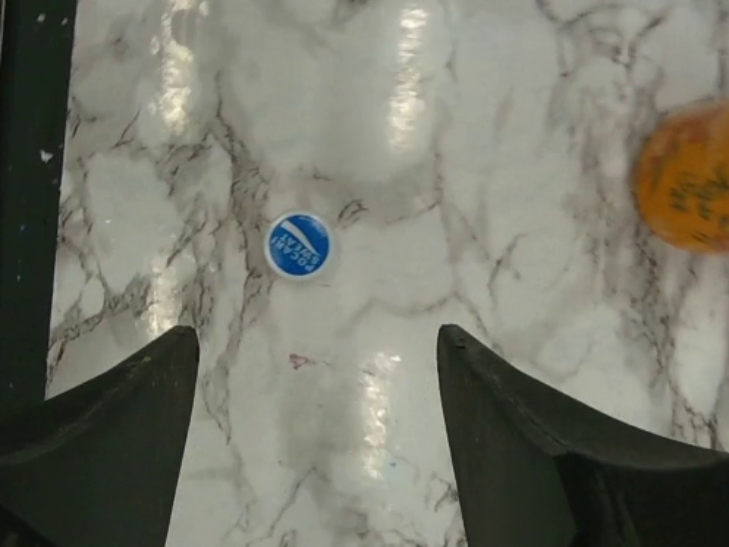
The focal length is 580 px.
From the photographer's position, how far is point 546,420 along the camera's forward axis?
8.6cm

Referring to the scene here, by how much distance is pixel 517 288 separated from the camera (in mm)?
257

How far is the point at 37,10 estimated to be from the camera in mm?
231

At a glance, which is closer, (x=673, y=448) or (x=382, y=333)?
(x=673, y=448)

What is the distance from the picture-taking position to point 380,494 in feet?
0.864

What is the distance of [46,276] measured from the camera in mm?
242

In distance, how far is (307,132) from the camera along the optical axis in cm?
24.1

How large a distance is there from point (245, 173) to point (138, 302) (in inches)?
2.84

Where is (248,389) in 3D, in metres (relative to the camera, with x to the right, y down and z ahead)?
(-0.051, 0.051, 0.252)

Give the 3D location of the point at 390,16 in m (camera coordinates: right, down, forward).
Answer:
(0.011, -0.107, 0.239)

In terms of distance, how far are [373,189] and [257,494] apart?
5.73 inches

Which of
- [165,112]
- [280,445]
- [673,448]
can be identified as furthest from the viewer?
[280,445]

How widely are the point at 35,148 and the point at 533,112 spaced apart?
0.213 metres

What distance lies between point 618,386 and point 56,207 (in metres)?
0.262

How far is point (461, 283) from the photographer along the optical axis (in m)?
0.255

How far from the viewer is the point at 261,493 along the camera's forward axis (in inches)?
10.17

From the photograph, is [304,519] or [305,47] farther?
[304,519]

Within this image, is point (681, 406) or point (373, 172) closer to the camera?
point (373, 172)

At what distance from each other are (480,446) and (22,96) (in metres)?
0.236

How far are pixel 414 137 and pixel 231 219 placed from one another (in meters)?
0.085

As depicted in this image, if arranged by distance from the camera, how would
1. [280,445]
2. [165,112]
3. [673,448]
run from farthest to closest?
[280,445] → [165,112] → [673,448]

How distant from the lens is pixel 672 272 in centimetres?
26.3

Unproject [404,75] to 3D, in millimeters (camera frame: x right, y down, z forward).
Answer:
(17, -83, 242)
